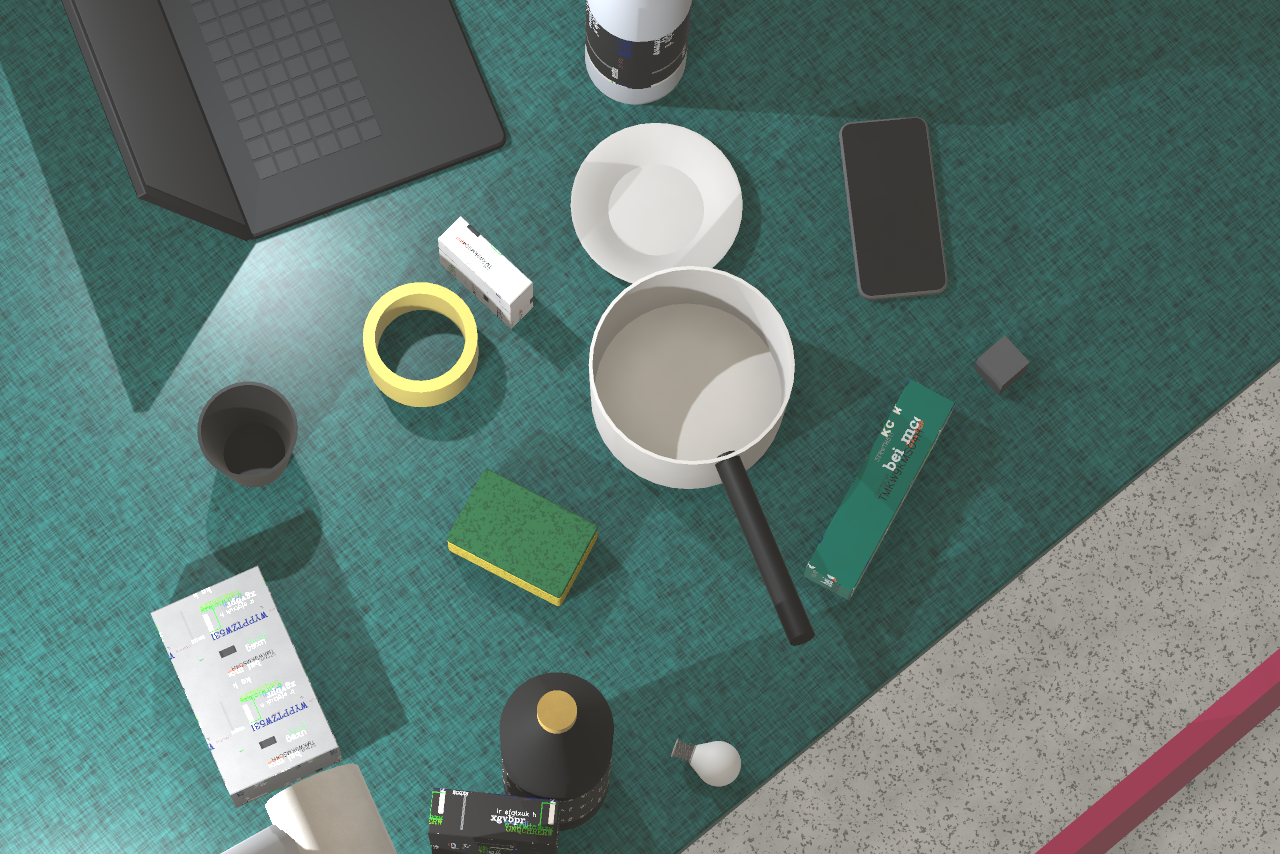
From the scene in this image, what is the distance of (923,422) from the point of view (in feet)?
10.535

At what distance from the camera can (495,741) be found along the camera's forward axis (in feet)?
10.406

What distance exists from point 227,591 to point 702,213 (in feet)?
1.730

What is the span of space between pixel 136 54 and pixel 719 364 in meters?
0.554

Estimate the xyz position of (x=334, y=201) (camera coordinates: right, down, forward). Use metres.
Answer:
(-0.261, -0.193, 3.274)

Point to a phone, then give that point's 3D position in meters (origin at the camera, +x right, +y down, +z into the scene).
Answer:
[893,208], at (0.217, -0.187, 3.288)

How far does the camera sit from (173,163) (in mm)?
3155

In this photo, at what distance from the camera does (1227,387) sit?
10.706 feet

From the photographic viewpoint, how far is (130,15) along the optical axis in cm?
322.2

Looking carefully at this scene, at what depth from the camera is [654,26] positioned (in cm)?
313.5

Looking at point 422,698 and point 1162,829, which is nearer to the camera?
point 422,698

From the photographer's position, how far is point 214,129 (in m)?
3.288

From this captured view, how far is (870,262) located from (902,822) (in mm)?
757

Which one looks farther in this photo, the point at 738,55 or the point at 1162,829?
the point at 1162,829

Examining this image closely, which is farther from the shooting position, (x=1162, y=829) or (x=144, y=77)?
(x=1162, y=829)

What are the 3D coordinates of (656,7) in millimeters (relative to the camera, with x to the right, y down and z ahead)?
(13, -339, 3093)

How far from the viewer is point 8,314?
325.5cm

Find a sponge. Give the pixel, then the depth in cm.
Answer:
(522, 537), 317.6 cm

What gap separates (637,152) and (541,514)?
338 millimetres
